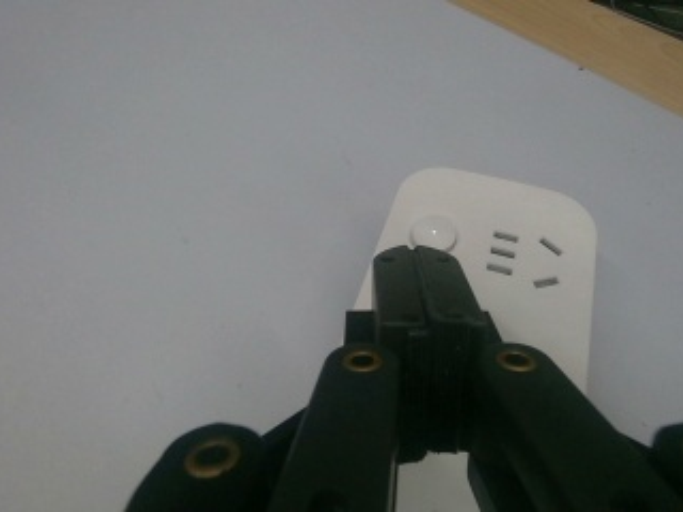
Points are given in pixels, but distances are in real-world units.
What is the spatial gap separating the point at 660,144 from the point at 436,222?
5.44 inches

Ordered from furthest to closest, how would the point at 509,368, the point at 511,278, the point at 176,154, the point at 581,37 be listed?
the point at 581,37 → the point at 176,154 → the point at 511,278 → the point at 509,368

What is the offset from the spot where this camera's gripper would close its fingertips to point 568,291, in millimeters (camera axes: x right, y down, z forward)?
(55, 4, 24)

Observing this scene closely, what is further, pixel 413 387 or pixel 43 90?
pixel 43 90

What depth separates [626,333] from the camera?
0.161 metres

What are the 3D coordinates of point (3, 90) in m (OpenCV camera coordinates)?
(-0.182, -0.089, 0.256)

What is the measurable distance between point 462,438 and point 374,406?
2.4cm

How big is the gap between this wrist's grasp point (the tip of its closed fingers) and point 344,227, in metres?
0.086

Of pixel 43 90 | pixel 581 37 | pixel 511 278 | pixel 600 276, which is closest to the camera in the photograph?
pixel 511 278

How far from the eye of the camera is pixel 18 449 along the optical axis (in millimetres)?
152

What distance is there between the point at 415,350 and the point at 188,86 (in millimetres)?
227

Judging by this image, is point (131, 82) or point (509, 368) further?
point (131, 82)

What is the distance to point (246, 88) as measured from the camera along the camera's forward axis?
0.249 metres

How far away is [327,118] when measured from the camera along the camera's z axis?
9.17 inches

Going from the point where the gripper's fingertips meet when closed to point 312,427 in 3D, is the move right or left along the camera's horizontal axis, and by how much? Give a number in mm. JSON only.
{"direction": "left", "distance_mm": 17}

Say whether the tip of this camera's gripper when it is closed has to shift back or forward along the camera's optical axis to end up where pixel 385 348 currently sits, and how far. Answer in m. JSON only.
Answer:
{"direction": "back", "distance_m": 0.038}

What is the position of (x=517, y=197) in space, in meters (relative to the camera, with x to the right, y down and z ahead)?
(0.061, -0.020, 0.157)

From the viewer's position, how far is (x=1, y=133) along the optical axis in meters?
0.237

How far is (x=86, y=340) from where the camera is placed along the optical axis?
0.172 meters

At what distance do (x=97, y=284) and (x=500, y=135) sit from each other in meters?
0.189

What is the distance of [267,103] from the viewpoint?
24.1 centimetres

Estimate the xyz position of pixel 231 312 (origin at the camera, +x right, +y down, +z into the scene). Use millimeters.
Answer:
(-41, 21, 175)

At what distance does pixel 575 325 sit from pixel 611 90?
0.164 m

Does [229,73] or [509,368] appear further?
[229,73]

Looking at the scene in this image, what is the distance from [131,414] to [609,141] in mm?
230

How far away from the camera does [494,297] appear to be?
0.449ft

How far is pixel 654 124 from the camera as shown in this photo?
0.711ft
